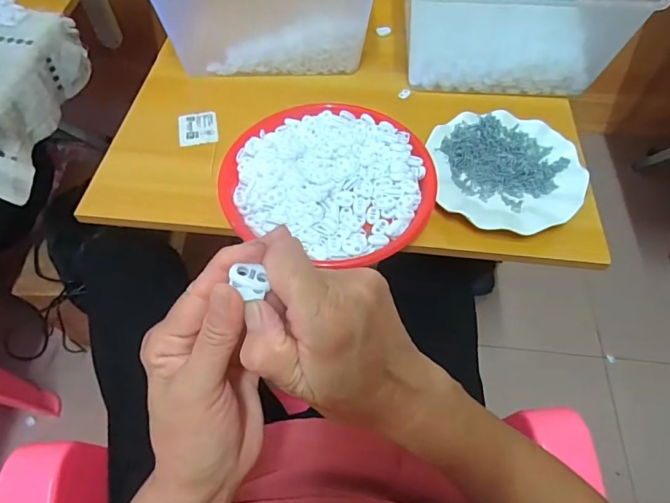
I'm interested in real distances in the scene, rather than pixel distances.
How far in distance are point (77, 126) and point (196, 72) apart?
645mm

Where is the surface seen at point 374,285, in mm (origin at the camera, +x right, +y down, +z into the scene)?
(20, 17, 226)

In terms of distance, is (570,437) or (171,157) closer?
(570,437)

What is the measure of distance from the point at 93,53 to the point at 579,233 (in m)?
1.168

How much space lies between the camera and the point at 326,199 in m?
0.484

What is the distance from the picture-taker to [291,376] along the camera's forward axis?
211 millimetres

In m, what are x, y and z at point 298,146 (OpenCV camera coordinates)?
(-0.041, -0.118, 0.503)

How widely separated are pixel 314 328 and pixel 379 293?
4.1 cm

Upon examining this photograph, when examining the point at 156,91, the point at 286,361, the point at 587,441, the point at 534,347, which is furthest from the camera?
the point at 534,347

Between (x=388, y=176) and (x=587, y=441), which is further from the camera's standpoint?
(x=388, y=176)

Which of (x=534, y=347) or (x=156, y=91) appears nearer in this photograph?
(x=156, y=91)

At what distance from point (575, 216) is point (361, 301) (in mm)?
359

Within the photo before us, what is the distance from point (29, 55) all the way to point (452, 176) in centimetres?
62.3

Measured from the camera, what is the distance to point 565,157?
527 mm

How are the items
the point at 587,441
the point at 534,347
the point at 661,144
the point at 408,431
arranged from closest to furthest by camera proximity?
1. the point at 408,431
2. the point at 587,441
3. the point at 534,347
4. the point at 661,144

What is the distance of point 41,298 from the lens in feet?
2.413

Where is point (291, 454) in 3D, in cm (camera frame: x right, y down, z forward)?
(-3.4, 16.1, 35.3)

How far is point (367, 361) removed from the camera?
0.716ft

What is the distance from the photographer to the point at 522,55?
1.999 feet

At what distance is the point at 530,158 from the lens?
526mm

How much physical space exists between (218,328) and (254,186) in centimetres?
29.1

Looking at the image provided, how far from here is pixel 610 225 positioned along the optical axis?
1110 mm

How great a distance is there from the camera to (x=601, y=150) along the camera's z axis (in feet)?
3.678
